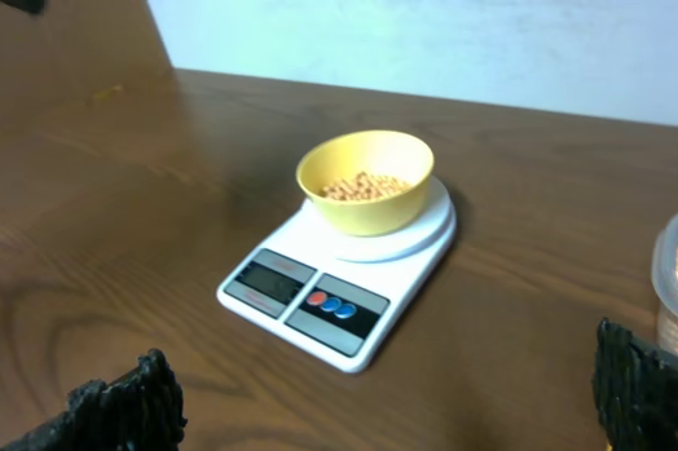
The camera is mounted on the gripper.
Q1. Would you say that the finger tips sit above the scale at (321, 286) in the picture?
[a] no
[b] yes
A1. [a] no

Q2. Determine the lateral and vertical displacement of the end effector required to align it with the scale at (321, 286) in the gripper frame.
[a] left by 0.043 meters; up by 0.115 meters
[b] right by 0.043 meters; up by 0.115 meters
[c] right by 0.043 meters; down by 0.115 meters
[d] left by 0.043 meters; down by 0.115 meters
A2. [d] left by 0.043 meters; down by 0.115 meters

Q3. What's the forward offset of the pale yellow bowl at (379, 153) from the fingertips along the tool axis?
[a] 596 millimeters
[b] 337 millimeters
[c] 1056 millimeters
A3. [b] 337 millimeters

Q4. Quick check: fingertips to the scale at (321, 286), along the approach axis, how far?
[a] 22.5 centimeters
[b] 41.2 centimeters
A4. [a] 22.5 centimeters

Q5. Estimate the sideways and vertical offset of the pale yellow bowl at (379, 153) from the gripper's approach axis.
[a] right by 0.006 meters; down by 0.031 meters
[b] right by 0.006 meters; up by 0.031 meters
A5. [a] right by 0.006 meters; down by 0.031 meters

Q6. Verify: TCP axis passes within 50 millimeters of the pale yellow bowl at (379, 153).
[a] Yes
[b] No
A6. [a] Yes

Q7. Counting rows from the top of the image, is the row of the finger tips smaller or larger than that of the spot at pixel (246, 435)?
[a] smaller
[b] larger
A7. [a] smaller

